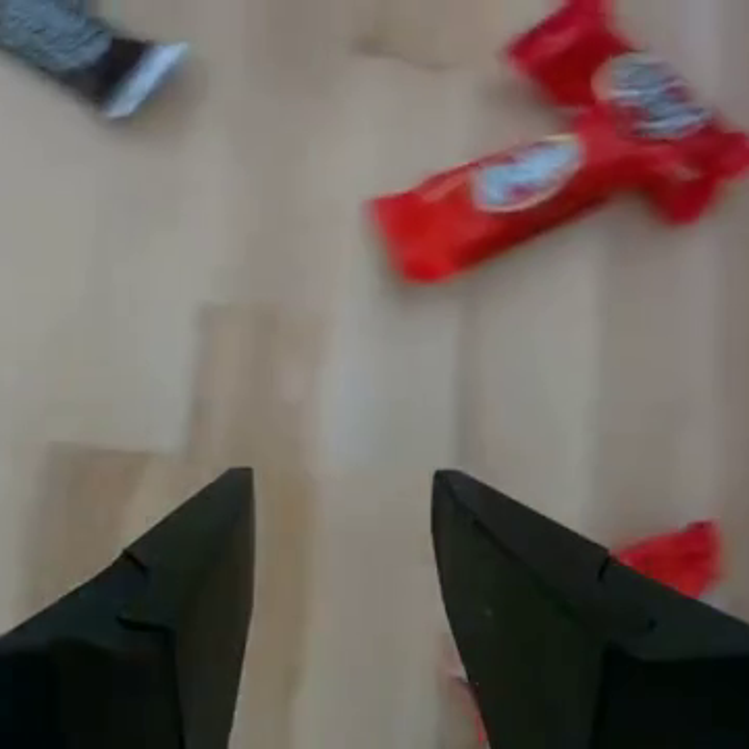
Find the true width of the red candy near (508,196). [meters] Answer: From the image, the width of the red candy near (508,196) is estimated at 0.027 m.
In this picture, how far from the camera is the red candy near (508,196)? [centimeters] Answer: Looking through the camera, the red candy near (508,196) is about 20.6 cm away.
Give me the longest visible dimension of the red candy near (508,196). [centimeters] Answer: Tip to tip, the red candy near (508,196) measures about 8.6 cm.
